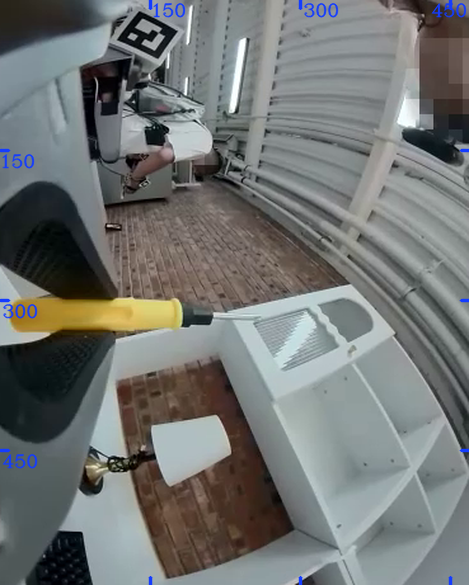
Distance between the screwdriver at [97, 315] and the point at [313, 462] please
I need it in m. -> 0.783 metres
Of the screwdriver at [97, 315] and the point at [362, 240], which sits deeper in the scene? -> The point at [362, 240]
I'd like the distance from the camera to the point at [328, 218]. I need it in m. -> 1.914 metres
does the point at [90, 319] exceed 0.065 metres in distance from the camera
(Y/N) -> Y
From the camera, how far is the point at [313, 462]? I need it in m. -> 0.497 metres
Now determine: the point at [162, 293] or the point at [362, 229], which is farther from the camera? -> The point at [362, 229]
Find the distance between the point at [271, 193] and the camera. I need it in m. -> 2.119 metres
